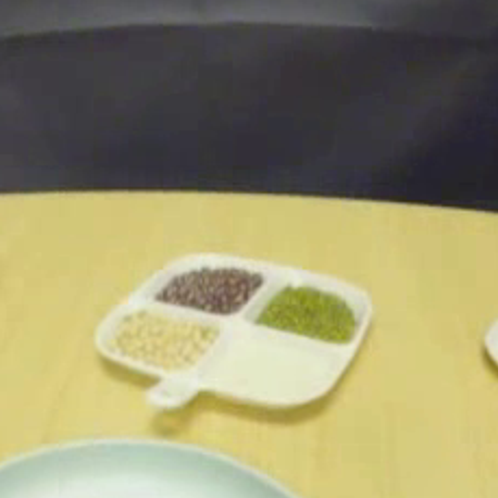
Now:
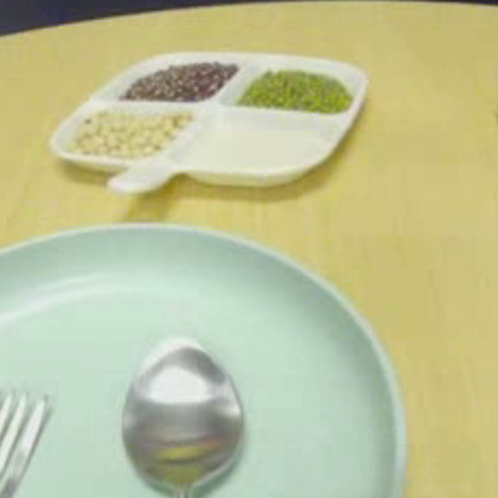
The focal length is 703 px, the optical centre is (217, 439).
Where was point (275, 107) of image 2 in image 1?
[290, 329]
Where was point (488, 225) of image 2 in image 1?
[453, 457]
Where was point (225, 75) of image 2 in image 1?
[251, 285]
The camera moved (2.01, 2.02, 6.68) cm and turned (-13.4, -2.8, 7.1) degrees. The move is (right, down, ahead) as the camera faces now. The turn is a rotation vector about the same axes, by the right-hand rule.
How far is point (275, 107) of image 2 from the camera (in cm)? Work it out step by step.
In image 1: (290, 329)
Lens distortion: too large to triangulate
Estimated depth: about 35.0 cm
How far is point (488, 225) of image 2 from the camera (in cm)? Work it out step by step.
In image 1: (453, 457)
Lens distortion: too large to triangulate
Estimated depth: about 28.4 cm
